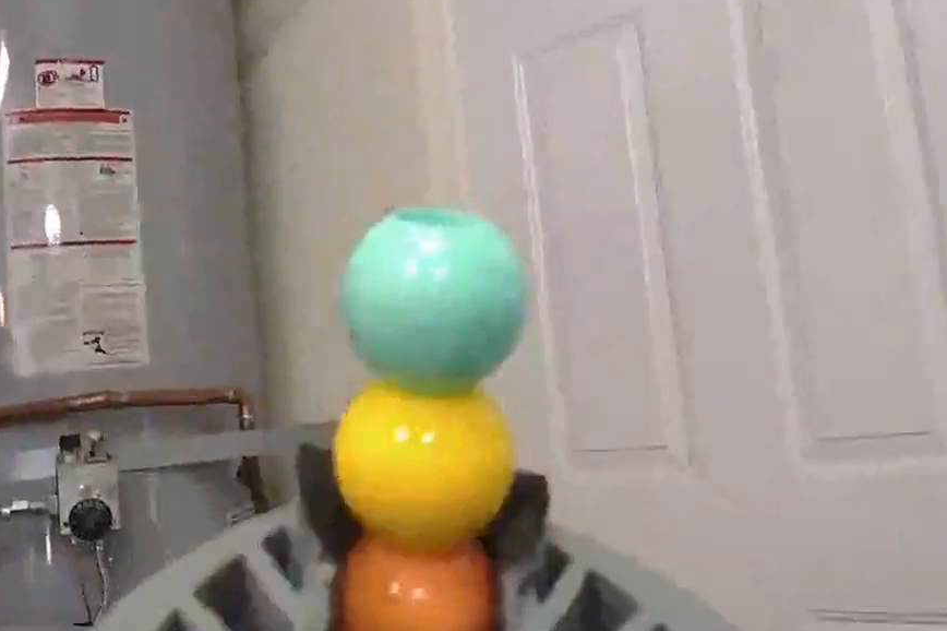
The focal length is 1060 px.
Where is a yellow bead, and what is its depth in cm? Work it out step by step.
Location: (418, 461)
Edges: (334, 460), (511, 477)
Span in the image = √((511 − 334)² + (477 − 460)²) = 178 px
True span ≈ 1.6 cm
Depth = focal length × true span ÷ span in the image = 1060 × 1.6 ÷ 178 = 9.5 cm
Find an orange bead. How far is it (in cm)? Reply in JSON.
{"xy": [408, 618], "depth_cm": 9.8}
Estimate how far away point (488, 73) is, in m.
1.641
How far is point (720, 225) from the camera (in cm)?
137.0
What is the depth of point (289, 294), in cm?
185.2
